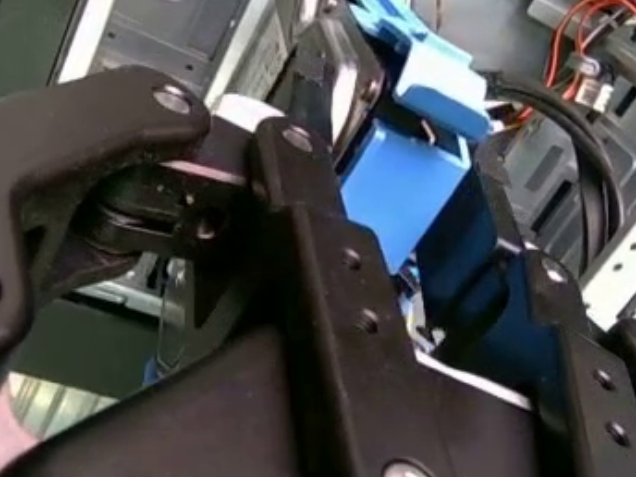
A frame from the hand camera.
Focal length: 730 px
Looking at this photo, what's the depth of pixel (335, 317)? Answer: About 3 inches
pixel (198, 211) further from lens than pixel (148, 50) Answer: No
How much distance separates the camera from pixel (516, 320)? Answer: About 4 inches
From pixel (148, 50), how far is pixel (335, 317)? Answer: About 12 inches
